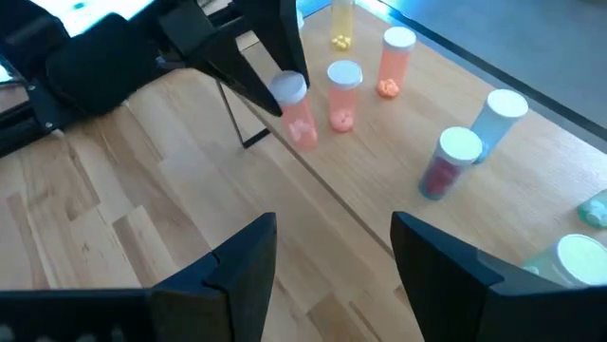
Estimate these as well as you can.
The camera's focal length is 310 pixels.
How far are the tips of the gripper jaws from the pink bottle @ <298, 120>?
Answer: 14.1 centimeters
